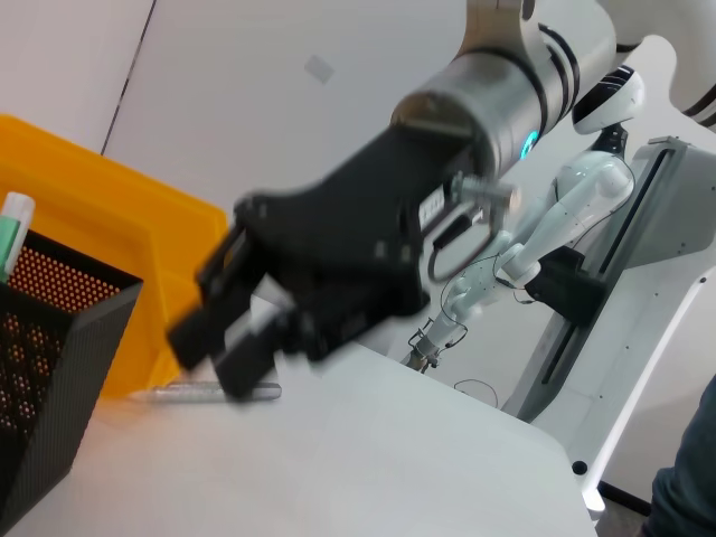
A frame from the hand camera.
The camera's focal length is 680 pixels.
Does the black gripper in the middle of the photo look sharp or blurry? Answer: The black gripper looks blurry.
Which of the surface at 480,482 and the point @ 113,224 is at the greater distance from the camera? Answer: surface at 480,482
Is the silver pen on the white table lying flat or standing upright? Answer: The silver pen is lying flat on the table.
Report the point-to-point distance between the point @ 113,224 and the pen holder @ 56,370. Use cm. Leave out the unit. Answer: 13.6
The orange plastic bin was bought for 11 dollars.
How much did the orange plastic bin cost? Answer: The orange plastic bin cost 11 dollars.
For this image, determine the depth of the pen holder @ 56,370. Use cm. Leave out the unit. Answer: 26.2
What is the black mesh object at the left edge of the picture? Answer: A pen holder
